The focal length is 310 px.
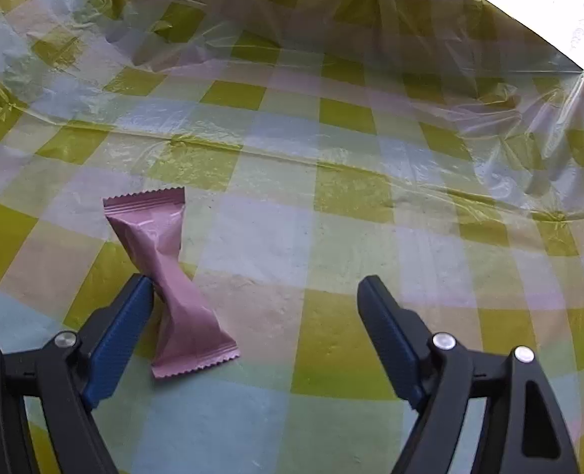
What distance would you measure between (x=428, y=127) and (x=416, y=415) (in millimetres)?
279

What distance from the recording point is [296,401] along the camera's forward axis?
12.2cm

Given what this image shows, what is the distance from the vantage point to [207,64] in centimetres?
30.3

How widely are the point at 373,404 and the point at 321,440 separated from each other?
0.029 metres

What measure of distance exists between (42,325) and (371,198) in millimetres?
215

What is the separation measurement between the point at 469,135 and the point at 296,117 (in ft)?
0.684

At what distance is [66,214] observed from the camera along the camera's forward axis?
0.155 metres

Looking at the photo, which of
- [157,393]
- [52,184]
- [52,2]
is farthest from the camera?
[52,2]

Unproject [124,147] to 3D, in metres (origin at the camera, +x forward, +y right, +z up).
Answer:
(0.201, -0.126, 0.066)

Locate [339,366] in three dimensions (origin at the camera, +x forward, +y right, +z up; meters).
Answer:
(0.135, 0.023, -0.061)

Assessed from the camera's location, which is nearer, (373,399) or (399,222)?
(373,399)

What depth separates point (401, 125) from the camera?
287 millimetres

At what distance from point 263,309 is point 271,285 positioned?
14 millimetres

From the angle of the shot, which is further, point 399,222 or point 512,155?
point 512,155

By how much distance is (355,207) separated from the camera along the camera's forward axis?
200 mm

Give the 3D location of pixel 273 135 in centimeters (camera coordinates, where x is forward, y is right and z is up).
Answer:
(23.7, -1.4, 8.1)

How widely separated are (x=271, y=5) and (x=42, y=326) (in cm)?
40.5

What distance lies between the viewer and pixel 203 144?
8.51 inches

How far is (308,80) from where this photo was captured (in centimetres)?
31.4

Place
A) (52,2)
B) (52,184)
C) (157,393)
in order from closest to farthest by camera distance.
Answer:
(157,393)
(52,184)
(52,2)

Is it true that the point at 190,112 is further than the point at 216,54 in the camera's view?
No

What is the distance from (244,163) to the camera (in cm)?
21.0

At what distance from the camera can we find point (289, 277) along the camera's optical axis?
161 mm
